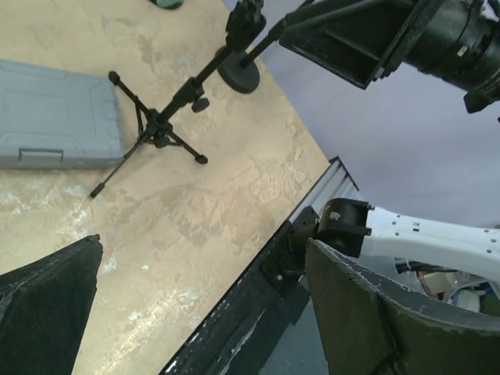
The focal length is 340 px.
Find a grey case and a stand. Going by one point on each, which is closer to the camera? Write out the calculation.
Grey case: pixel (15, 116), depth: about 35.6 cm
Stand: pixel (244, 26), depth: about 29.6 cm
Compare the depths: 29.6 < 35.6
Closer to the camera: stand
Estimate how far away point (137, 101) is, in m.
0.469
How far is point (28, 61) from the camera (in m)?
0.435
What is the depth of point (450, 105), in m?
0.620
